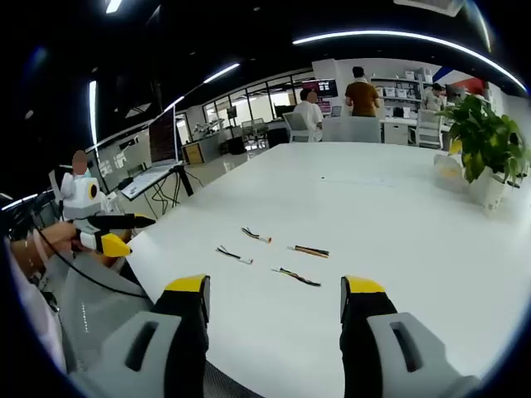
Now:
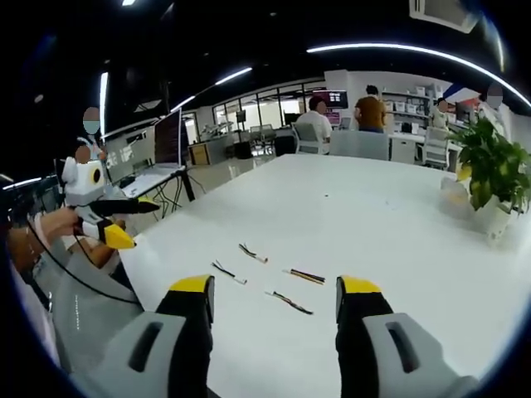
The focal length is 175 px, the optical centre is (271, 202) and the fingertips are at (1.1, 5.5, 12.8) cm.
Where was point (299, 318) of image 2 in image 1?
[305, 291]
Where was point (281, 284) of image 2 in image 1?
[287, 261]
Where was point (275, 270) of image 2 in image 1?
[280, 248]
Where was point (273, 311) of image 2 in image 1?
[279, 286]
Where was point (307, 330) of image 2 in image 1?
[316, 302]
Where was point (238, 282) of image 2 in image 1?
[244, 262]
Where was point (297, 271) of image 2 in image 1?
[301, 247]
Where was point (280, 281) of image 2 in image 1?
[286, 257]
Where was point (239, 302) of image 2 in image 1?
[244, 280]
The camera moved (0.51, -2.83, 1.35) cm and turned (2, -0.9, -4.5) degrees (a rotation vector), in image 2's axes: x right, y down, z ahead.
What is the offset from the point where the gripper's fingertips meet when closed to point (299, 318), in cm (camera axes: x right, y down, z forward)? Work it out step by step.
Match in image 1: (305, 291)
Lens distortion: too large to triangulate
Depth ≈ 22.7 cm
Right of the camera ≈ 4.3 cm
Down from the camera ≈ 18.2 cm
From the fingertips = (right, down, depth) − fingertips = (4.3, 18.2, 22.7) − (1.1, 5.5, 12.8) = (3.2, 12.7, 9.9) cm
Between the fingers? no
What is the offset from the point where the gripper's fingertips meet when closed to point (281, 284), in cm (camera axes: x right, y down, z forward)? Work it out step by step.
Match in image 1: (287, 261)
Lens distortion: too large to triangulate
Depth ≈ 29.6 cm
Right of the camera ≈ 1.9 cm
Down from the camera ≈ 15.1 cm
From the fingertips = (right, down, depth) − fingertips = (1.9, 15.1, 29.6) − (1.1, 5.5, 12.8) = (0.8, 9.6, 16.8) cm
Between the fingers? no
